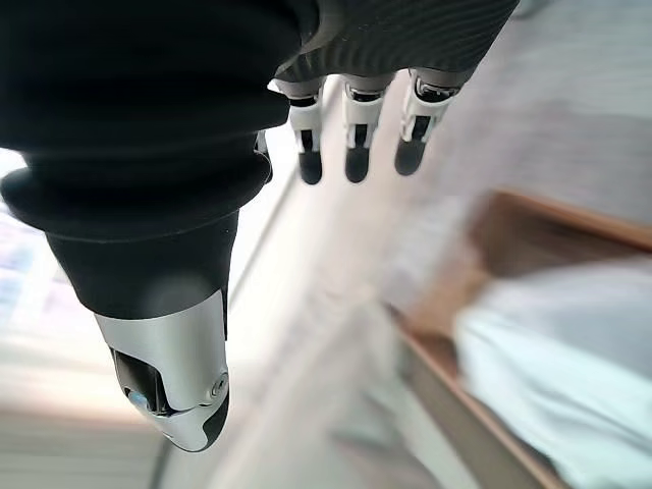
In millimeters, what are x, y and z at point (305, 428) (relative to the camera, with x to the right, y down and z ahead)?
(-12, 244, 467)

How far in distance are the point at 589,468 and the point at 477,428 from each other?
125 mm

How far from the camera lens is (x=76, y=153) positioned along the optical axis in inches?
1.82

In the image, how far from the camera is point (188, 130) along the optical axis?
0.05m

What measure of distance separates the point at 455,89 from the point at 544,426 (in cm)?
39.3

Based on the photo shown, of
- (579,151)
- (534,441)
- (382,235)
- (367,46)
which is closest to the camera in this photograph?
(367,46)

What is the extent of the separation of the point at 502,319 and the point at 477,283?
15.6 centimetres

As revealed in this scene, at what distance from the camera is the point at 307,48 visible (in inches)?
3.06

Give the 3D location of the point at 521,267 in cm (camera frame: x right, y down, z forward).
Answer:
(34.5, 1.3, 54.0)

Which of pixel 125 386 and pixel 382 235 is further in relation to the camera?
pixel 382 235

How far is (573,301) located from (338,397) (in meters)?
0.33

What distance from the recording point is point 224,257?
72 millimetres

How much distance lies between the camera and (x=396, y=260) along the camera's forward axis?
107.3 cm

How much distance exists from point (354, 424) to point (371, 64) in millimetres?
462

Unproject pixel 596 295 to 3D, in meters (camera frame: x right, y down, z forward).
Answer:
(0.329, 0.042, 0.377)

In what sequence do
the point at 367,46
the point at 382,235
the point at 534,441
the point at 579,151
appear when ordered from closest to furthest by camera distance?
1. the point at 367,46
2. the point at 534,441
3. the point at 579,151
4. the point at 382,235

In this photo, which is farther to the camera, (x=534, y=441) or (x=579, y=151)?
(x=579, y=151)

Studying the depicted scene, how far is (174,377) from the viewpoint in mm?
70

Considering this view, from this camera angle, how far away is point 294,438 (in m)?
0.46

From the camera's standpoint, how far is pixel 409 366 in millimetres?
561

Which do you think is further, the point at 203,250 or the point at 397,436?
the point at 397,436

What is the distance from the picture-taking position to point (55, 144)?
45 millimetres

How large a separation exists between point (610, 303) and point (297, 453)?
1.374 ft
